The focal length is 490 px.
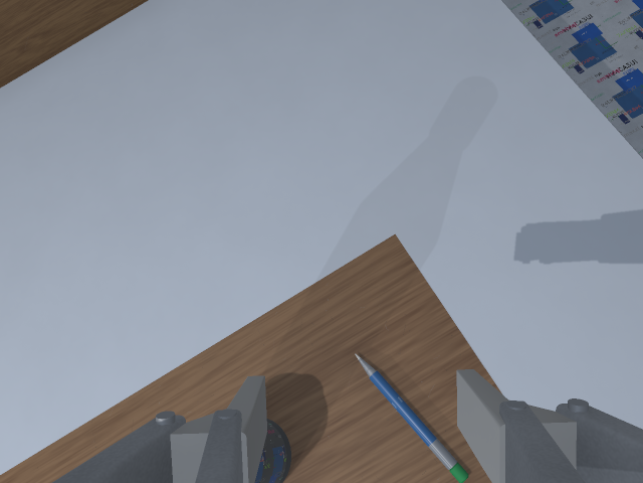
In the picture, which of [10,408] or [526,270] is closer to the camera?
[526,270]

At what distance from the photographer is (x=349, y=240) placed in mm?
483

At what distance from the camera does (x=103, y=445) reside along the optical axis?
47.4 centimetres

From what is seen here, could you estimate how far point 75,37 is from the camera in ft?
2.132

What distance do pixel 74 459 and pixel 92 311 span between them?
144 millimetres

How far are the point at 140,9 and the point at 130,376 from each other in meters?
0.470

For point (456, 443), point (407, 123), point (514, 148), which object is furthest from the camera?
point (407, 123)

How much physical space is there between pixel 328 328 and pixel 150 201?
0.251 m

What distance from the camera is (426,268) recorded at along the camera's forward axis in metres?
0.457

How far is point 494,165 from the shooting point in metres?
0.473

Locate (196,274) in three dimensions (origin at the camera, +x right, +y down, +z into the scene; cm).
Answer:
(-12.9, 3.4, 50.9)

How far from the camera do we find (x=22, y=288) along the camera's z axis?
0.553m

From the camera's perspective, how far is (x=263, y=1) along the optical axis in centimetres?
60.5

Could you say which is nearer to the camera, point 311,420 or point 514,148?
point 311,420

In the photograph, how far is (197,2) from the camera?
0.629 meters

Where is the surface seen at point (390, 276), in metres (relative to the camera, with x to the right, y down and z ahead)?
(0.065, 0.033, 0.462)

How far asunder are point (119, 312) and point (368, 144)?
1.029 ft

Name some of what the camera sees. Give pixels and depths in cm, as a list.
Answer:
- pen [415, 423]: 40.9 cm
